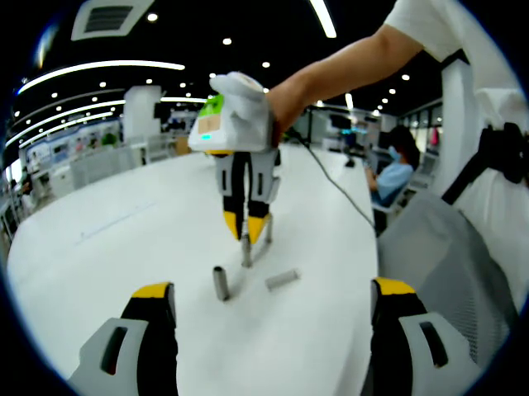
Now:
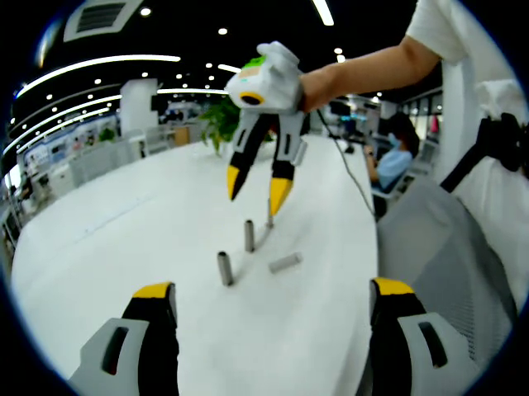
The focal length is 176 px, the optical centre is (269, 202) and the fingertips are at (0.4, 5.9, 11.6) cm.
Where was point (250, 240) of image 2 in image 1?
[246, 255]
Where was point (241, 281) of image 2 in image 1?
[238, 296]
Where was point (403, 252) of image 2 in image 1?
[404, 266]
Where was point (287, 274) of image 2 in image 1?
[285, 291]
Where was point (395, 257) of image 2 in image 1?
[396, 271]
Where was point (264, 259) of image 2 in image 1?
[261, 275]
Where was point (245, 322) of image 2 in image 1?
[242, 338]
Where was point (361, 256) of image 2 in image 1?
[361, 271]
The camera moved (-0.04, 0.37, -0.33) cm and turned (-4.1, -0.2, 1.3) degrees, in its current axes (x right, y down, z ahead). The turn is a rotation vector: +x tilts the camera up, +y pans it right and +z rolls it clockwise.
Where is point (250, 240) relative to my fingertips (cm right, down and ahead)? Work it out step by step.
Same point in image 1: (246, 255)
Lens distortion: small
Without the rotation = (246, 255) rotated by (4.1, 0.2, -1.3) degrees = (248, 242)
Parallax in x = 248 − 250 = -2 px, too small to triangulate
Estimated depth ≈ 26.8 cm
Right of the camera ≈ -3.1 cm
Down from the camera ≈ 5.9 cm
From the fingertips = (right, down, depth) − fingertips = (-3.1, 5.9, 26.8) − (0.4, 5.9, 11.6) = (-3.5, 0.0, 15.2) cm
Would closing now pinch that exact spot? no
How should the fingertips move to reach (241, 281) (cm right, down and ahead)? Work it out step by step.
Same point in image 1: (238, 296)
Lens distortion: too large to triangulate
Estimated depth ≈ 22.5 cm
Right of the camera ≈ -3.9 cm
Down from the camera ≈ 11.1 cm
From the fingertips = (right, down, depth) − fingertips = (-3.9, 11.1, 22.5) − (0.4, 5.9, 11.6) = (-4.3, 5.2, 10.9) cm
Would closing now pinch that exact spot? no
